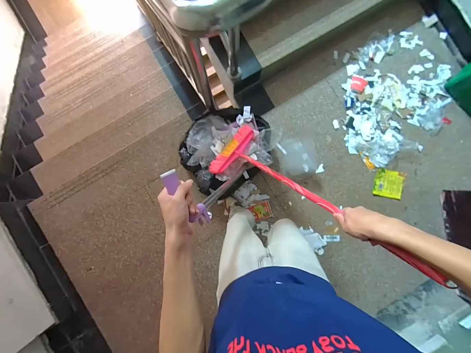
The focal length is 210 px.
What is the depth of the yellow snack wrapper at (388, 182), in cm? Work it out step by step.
Edge pixels: (373, 180), (403, 186)
True size ≈ 20.8 cm
Size in the image = sqrt((403 - 373)^2 + (186 - 180)^2) = 31 px
Depth = focal length * true size / size in the image = 210 * 20.8 / 31 = 140.9 cm
